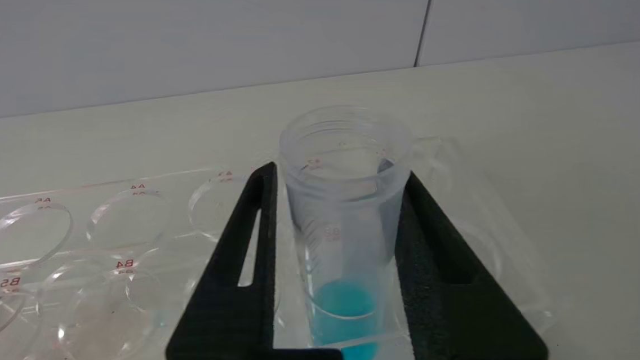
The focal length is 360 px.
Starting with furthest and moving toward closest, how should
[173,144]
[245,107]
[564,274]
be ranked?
[245,107] > [173,144] > [564,274]

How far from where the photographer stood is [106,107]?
1.011 ft

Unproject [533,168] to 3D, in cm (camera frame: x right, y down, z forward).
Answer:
(15.2, -0.8, 26.6)

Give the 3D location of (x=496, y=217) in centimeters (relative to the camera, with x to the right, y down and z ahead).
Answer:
(11.1, 2.4, 23.4)

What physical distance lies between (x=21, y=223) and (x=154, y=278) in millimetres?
106

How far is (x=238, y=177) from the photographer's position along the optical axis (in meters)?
0.25

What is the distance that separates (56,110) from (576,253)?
40.3 centimetres

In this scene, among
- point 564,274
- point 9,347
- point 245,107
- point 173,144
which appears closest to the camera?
point 9,347

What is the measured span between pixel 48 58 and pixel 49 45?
0.038 feet

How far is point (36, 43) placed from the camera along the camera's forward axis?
0.868 ft

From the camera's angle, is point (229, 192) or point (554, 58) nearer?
point (229, 192)

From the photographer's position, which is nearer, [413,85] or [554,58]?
[413,85]

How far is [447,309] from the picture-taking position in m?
0.07

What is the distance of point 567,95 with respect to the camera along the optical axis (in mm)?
329

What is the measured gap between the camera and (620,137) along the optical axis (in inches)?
11.45

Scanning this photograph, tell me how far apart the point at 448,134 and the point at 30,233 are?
29.9 centimetres

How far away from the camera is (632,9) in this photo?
0.37 metres

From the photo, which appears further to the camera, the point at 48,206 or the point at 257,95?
the point at 257,95

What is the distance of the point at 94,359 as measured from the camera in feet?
0.55

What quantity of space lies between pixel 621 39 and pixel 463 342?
0.47 m

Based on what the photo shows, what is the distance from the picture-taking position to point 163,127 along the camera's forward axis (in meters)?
0.29

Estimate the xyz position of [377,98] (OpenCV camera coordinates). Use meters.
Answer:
(0.050, -0.071, 0.321)

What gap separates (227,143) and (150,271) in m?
0.11
